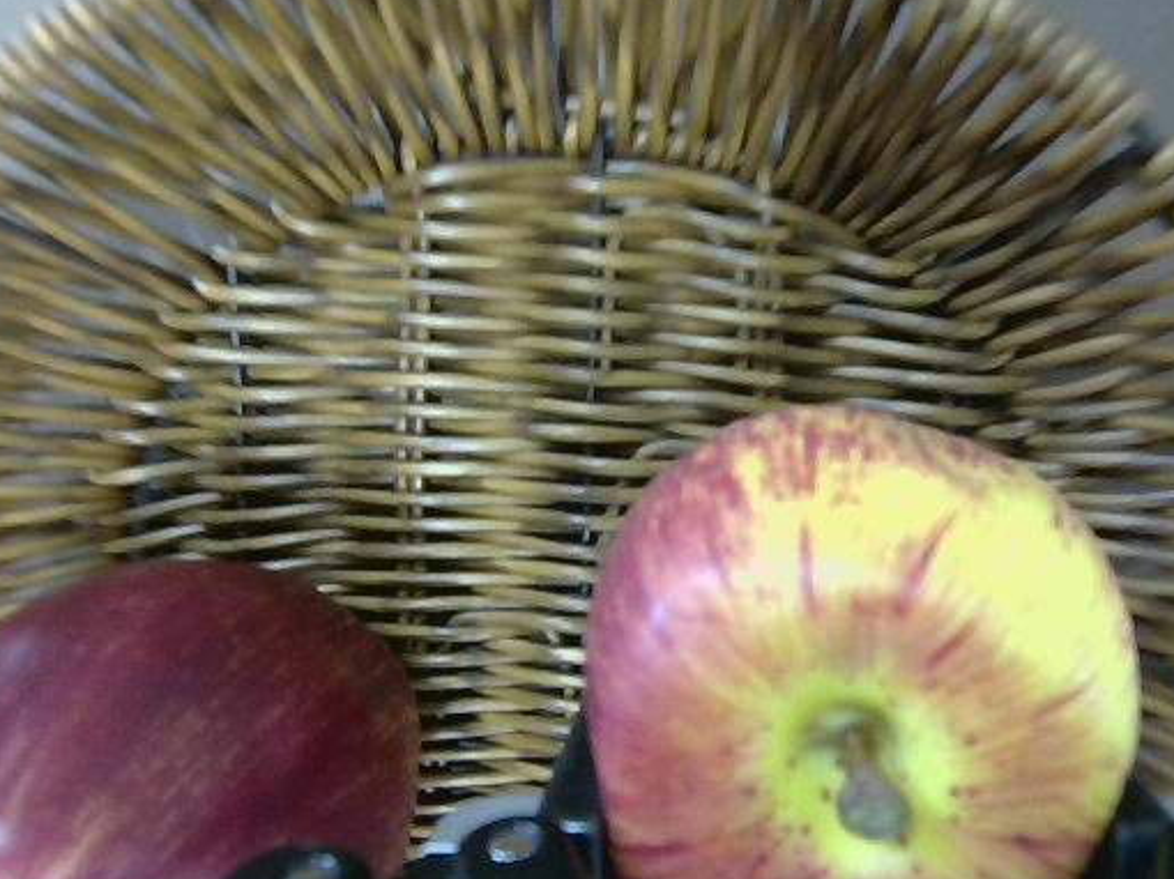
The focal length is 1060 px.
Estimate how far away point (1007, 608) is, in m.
0.107
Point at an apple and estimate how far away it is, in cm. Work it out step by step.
Pixel: (866, 666)
Edge pixels: (588, 674), (1138, 674)
Size in pixels = 1138 - 588 = 550 px
Real size ≈ 5.9 cm
Distance from the camera = focal length · real size / size in pixels = 1060 · 5.9 / 550 = 11.4 cm
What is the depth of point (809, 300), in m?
0.190
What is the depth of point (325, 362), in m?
0.198
